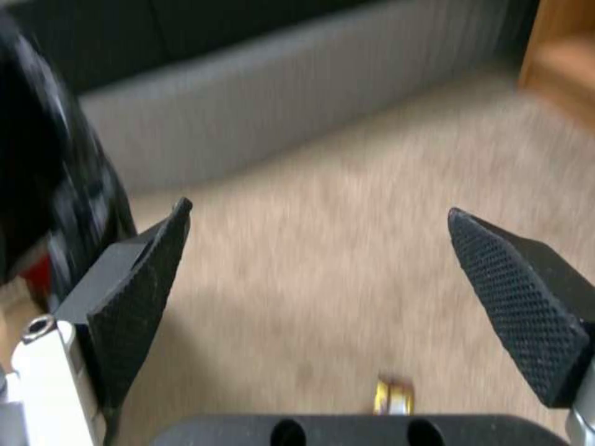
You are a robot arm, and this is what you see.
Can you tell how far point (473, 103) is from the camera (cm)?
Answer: 60.2
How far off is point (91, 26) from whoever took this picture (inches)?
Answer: 17.9
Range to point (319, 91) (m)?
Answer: 0.584
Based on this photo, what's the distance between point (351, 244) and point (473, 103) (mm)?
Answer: 364
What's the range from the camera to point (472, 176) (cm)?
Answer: 49.6
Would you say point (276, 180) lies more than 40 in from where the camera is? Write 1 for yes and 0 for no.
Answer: 0
